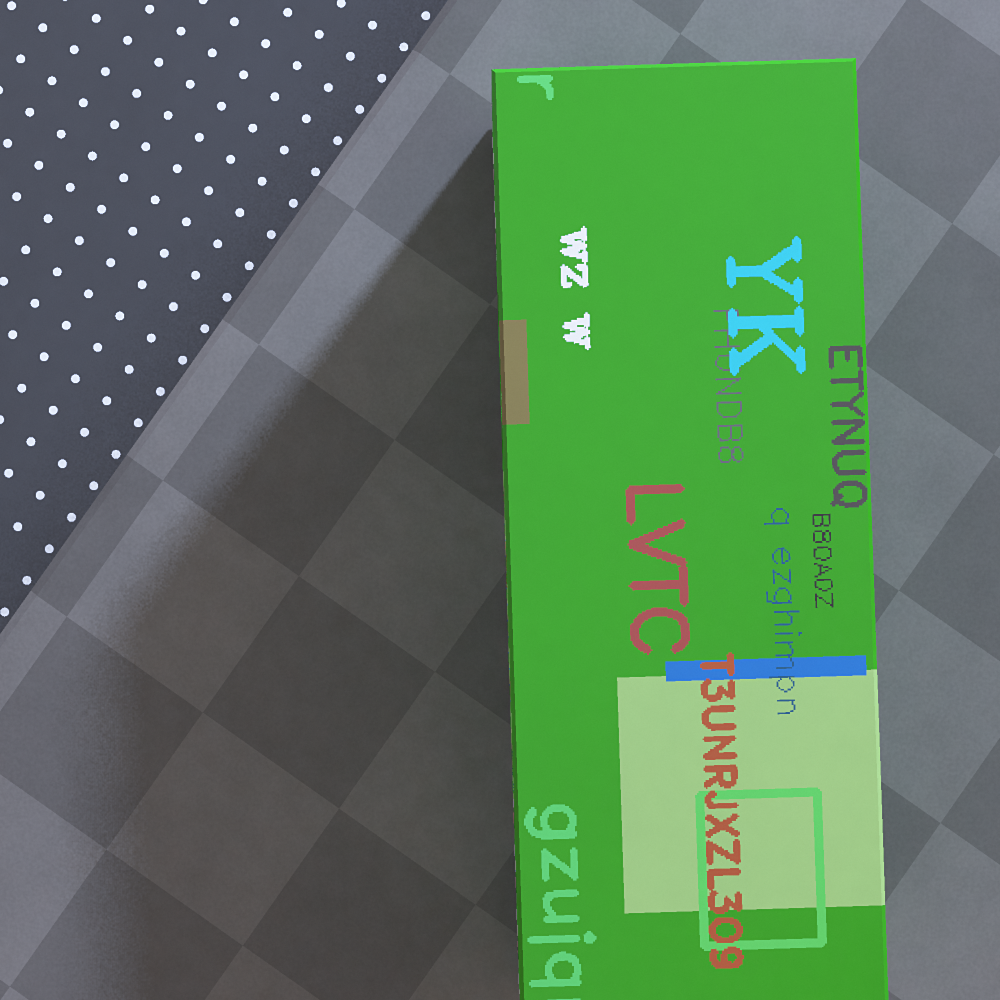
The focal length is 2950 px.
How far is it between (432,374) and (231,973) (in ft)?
0.452

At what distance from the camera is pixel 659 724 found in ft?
1.883

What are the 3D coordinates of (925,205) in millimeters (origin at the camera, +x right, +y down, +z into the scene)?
(93, -65, 647)

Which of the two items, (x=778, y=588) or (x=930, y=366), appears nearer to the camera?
(x=778, y=588)

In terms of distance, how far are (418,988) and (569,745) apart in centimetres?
9.5

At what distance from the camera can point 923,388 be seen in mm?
646

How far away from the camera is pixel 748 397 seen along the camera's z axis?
1.889 feet

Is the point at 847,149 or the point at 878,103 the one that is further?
the point at 878,103

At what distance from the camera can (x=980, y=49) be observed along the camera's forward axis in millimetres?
648

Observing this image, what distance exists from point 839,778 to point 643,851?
41 mm

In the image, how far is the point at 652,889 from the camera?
1.880ft

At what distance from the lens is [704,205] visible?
0.577 meters

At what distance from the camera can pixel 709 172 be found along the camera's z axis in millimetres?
577

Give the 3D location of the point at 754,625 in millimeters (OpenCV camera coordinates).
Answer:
(50, 24, 575)

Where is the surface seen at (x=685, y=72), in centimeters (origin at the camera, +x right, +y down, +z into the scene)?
(3.6, -8.4, 57.8)

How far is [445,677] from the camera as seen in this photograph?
2.112 ft

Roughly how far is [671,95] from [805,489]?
3.21 inches

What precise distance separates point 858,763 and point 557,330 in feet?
0.337

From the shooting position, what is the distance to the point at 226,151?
4.152 feet

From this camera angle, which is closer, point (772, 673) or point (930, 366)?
point (772, 673)

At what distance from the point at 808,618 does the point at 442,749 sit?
0.344 feet
